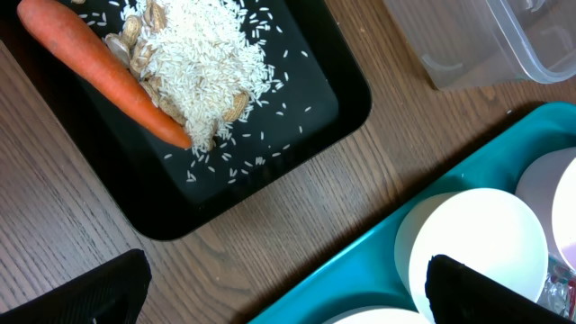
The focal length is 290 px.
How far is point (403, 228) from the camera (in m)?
0.245
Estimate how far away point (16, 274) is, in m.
0.215
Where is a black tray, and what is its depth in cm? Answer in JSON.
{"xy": [166, 205], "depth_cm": 22.5}
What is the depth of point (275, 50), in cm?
23.2
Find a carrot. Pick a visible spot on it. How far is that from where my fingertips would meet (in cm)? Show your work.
Where the fingertips would meet: pixel (286, 266), depth ≈ 9.5 cm
Carrot: pixel (55, 25), depth ≈ 18.0 cm
Forward = object depth - fingertip depth = 18.0 - 9.5 = 8.5 cm
Right of the fingertips ≈ -14.5 cm
Down from the fingertips ≈ -11.9 cm
Distance = √(forward² + right² + down²) = √(8.5² + (-14.5)² + (-11.9)²) = 20.6 cm
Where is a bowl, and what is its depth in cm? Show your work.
Location: (474, 225)
Edge pixels: (396, 267), (544, 236)
Apparent size = √((544 - 396)² + (267 - 236)²) = 151 px
Real size ≈ 11.9 cm
Distance from the camera = focal length × real size / apparent size = 290 × 11.9 / 151 = 22.9 cm
